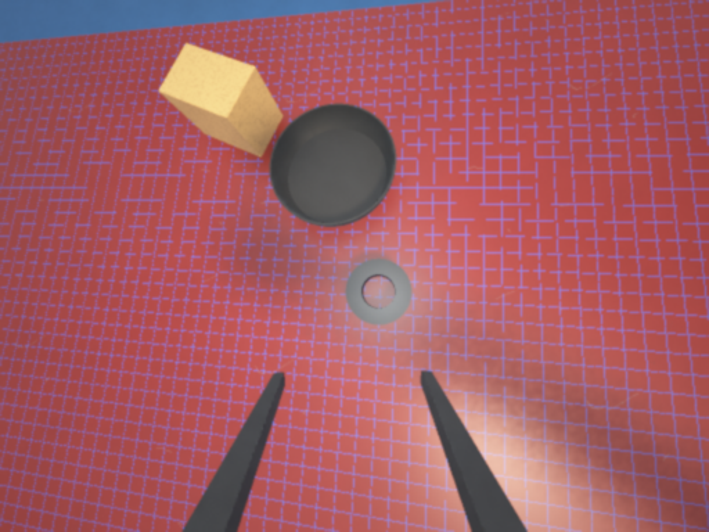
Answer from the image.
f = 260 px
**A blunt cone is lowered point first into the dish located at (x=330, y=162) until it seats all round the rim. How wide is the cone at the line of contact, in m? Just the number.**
0.126

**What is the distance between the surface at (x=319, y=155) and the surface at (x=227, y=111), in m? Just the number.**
0.094

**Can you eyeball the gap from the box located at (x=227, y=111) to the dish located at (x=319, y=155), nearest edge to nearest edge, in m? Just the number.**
0.029

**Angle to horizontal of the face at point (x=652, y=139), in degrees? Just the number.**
0

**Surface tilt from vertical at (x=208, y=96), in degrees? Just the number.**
90

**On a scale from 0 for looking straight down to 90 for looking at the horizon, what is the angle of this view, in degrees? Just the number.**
11

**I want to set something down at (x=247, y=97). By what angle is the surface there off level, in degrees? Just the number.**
89

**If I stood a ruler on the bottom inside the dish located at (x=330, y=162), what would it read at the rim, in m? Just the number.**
0.025

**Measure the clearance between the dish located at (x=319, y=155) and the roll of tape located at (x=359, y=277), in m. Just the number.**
0.040

